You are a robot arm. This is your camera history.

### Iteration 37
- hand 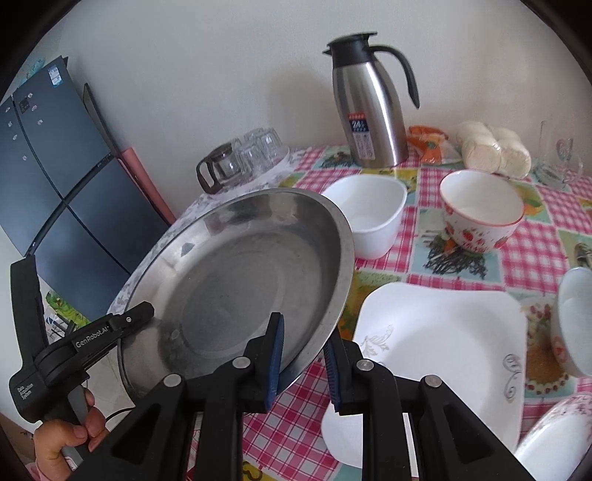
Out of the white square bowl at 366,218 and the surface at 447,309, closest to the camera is the surface at 447,309.
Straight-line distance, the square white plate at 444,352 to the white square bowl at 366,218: 21 cm.

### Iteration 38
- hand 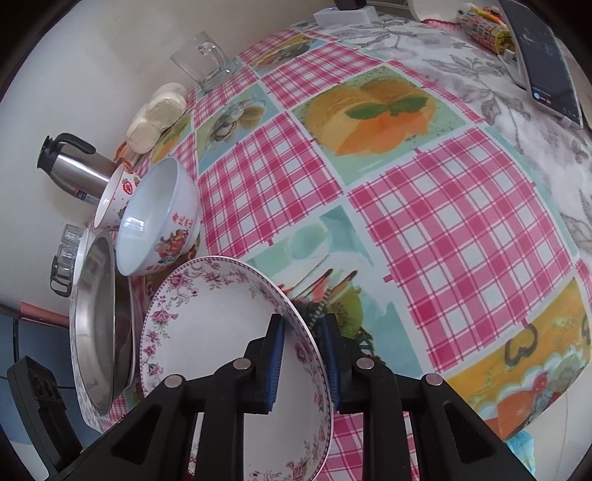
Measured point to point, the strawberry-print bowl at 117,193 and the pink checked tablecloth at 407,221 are 34 cm apart.
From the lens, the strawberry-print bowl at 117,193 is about 23 cm away.
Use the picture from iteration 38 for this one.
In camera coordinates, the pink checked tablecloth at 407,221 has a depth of 12 cm.
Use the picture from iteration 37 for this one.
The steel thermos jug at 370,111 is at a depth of 33 cm.
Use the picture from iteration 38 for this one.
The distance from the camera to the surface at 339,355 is 8 cm.
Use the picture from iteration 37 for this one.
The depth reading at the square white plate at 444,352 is 16 cm.
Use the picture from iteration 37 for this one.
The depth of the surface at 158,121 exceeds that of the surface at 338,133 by 23 cm.
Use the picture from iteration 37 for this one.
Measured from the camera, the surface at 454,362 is 15 cm away.
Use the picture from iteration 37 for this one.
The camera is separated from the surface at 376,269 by 26 cm.
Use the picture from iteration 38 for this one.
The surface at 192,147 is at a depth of 26 cm.
